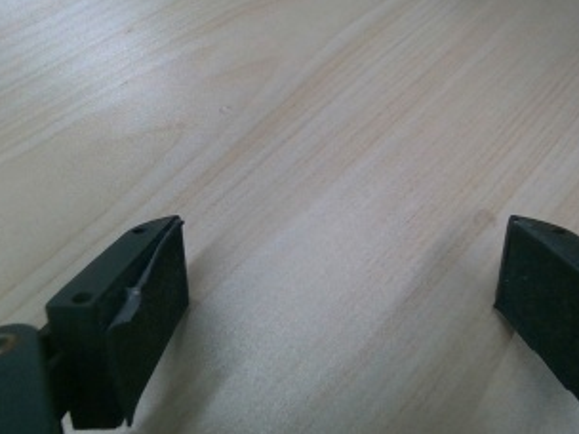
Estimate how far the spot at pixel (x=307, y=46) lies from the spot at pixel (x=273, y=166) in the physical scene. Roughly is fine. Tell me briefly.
54 millimetres or so.
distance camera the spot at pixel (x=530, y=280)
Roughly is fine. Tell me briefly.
Maybe 80 millimetres.
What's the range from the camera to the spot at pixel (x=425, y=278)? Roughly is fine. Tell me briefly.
I'd estimate 107 millimetres.
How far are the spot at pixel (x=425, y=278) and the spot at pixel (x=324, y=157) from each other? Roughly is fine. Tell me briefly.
They're about 47 millimetres apart.
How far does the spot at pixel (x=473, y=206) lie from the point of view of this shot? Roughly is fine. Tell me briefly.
It's 117 millimetres away.
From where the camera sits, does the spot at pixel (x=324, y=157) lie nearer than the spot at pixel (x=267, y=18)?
Yes.
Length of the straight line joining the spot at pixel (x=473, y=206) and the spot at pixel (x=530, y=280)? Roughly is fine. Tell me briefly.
Around 40 millimetres, point to point.
